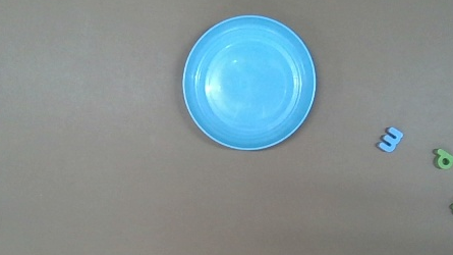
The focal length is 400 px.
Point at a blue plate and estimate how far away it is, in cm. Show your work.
Pixel: (248, 84)
Edge pixels: (249, 15), (249, 149)
Size in the image = 149 − 15 = 134 px
Real size ≈ 19.9 cm
Depth = focal length × real size ÷ size in the image = 400 × 19.9 ÷ 134 = 59.4 cm
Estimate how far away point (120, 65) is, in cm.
61.7
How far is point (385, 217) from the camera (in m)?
0.636
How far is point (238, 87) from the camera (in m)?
0.610
